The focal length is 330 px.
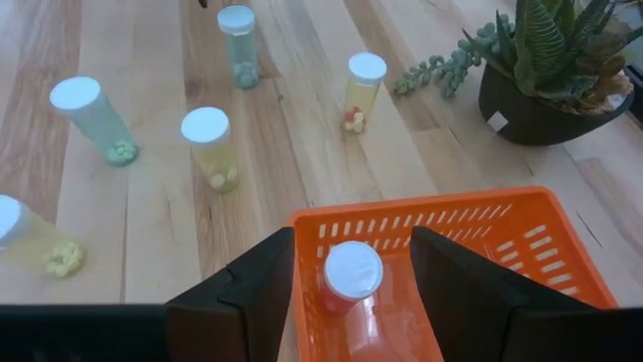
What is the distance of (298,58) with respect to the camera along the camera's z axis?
0.308 meters

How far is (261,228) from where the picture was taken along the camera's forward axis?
0.220m

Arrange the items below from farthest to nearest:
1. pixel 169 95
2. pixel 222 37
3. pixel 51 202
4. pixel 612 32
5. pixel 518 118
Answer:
pixel 222 37 > pixel 169 95 > pixel 518 118 > pixel 51 202 > pixel 612 32

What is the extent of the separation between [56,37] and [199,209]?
23.3 cm

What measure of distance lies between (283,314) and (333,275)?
0.192ft

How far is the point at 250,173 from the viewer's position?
24.1 cm

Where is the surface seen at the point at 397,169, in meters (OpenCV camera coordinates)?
(0.058, -0.010, 0.254)

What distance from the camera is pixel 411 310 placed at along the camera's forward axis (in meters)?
0.200

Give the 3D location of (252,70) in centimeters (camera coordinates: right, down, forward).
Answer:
(-5.9, -9.4, 27.3)

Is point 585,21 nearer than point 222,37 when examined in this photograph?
Yes

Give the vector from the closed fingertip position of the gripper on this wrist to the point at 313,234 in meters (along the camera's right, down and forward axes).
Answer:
(-0.015, 0.010, 0.070)

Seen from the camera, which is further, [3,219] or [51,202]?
[51,202]

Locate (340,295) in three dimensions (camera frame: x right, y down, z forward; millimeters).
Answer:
(8, 49, 142)

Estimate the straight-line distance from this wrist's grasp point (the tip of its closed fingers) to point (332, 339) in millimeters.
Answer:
107

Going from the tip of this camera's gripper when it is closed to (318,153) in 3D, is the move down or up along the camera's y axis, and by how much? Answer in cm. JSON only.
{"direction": "up", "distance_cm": 4.1}

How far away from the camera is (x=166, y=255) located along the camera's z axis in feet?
0.675

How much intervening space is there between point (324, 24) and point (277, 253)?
12.39 inches

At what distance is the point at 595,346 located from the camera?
42 mm

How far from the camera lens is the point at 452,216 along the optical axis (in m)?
0.192

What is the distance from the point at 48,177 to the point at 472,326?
0.906ft

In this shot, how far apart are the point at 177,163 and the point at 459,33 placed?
31.5 centimetres

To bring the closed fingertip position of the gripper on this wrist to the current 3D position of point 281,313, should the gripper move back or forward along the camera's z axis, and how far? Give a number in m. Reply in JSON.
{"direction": "back", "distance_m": 0.021}

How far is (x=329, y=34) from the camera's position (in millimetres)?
330

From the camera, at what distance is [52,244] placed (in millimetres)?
178

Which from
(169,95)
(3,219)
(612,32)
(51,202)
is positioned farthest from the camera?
(169,95)

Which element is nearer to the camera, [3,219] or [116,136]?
[3,219]

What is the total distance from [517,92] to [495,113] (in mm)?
32
